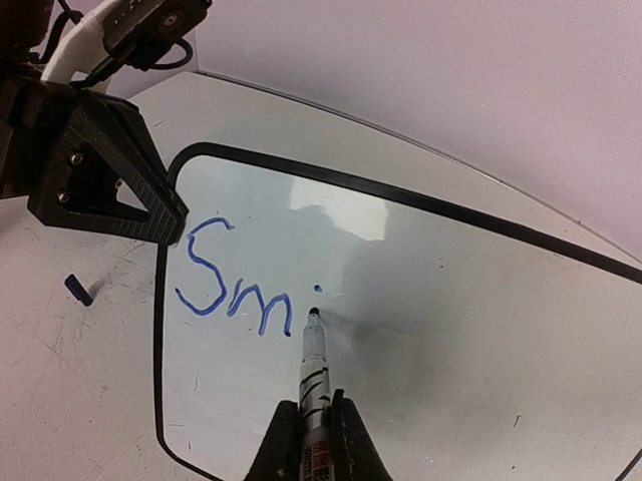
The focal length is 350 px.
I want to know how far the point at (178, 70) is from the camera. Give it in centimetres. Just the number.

67.1

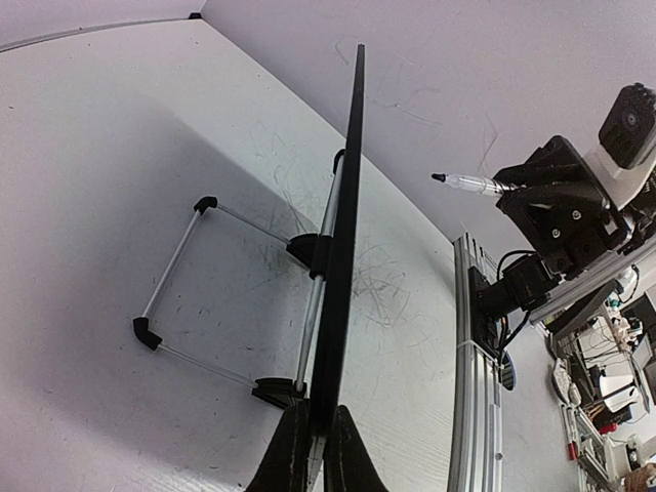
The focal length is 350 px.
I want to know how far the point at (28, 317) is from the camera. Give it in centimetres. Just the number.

17.1

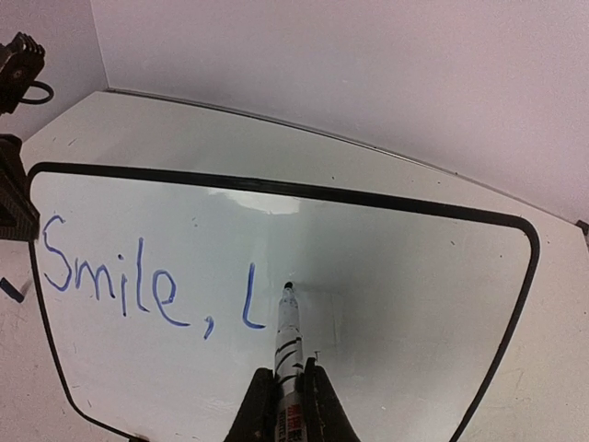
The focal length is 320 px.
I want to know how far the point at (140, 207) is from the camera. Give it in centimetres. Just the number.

14.8

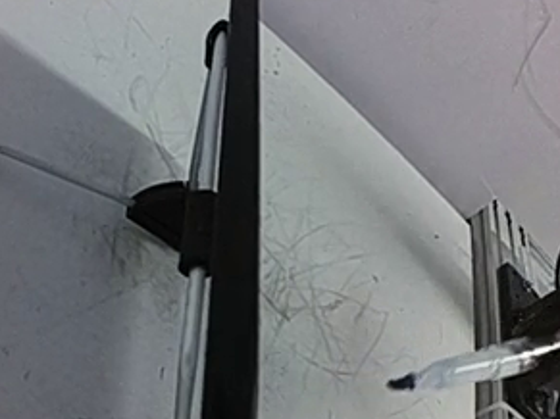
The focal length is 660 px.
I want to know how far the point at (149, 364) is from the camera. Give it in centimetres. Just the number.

30.6

